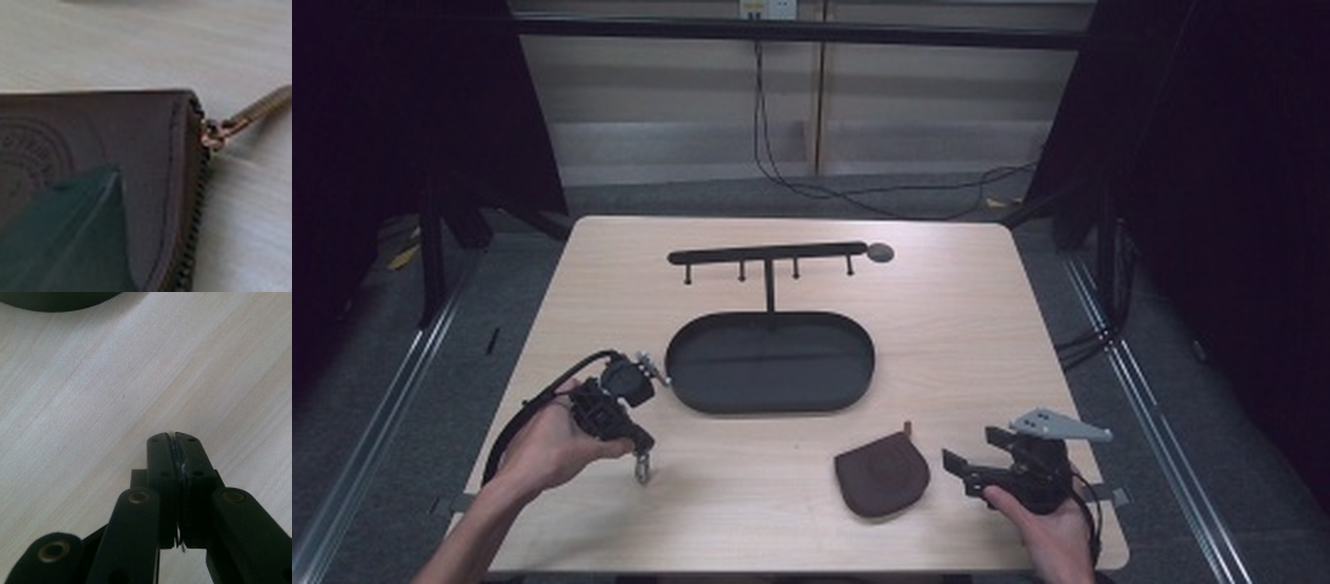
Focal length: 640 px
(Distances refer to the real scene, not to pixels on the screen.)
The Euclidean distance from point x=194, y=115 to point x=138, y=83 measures 0.048 m.
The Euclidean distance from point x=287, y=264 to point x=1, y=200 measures 0.072 m.
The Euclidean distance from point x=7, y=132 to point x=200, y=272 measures 0.063 m.
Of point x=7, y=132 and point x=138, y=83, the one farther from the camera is point x=138, y=83.
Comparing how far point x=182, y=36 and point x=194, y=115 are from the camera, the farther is point x=182, y=36.
